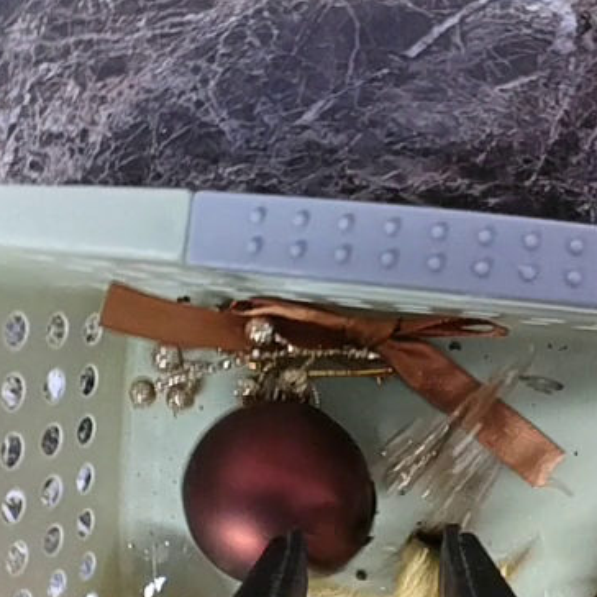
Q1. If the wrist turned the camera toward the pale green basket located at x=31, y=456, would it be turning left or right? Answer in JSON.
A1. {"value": "left"}

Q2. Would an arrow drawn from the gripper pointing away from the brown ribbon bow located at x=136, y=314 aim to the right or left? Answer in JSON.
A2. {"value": "right"}

